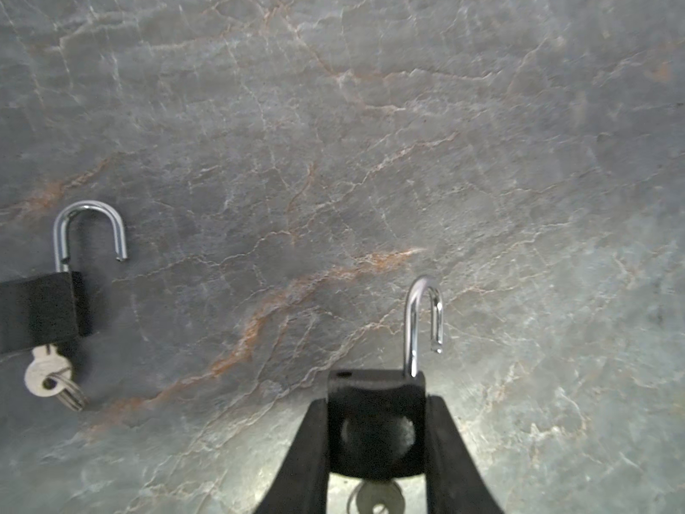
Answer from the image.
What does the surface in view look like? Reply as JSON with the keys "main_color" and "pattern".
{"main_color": "grey", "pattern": "marbled, with pale and rusty-orange veins"}

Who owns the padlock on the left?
Can't tell from the photo.

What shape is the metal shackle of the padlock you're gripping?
It's curved like an upside-down U or a hook, with one side shorter than the other.

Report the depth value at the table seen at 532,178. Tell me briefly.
Measured from the camera, the table seen at 532,178 is 169 millimeters away.

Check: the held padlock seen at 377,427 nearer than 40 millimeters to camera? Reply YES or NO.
NO.

